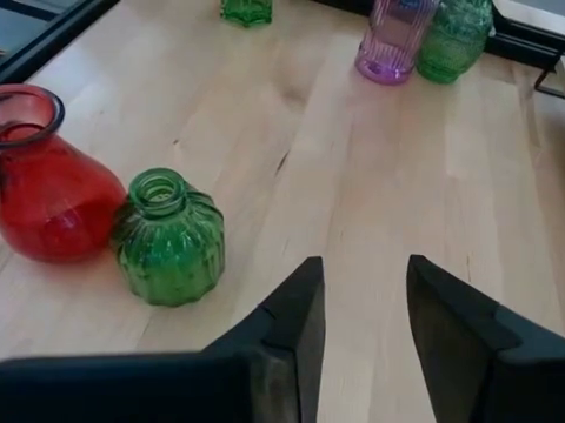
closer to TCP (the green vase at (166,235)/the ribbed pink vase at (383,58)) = green vase
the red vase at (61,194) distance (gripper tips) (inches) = 7.5
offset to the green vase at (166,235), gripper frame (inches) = left by 3.8; down by 1.1; forward by 3.6
